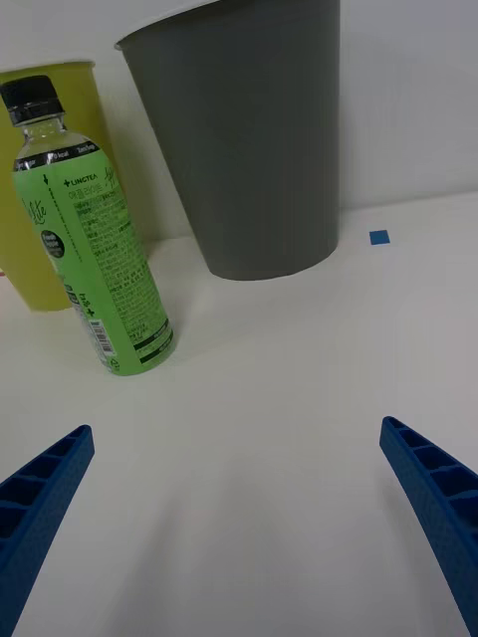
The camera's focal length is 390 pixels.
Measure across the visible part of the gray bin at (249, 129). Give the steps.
Physical size ≈ 17.2 cm
Edge pixels: (157, 140), (339, 140)
Apparent size = 339 - 157 = 182 px
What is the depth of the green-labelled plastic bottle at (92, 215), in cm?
25.6
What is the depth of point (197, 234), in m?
0.420
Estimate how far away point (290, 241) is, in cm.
38.1
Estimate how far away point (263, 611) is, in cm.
15.6
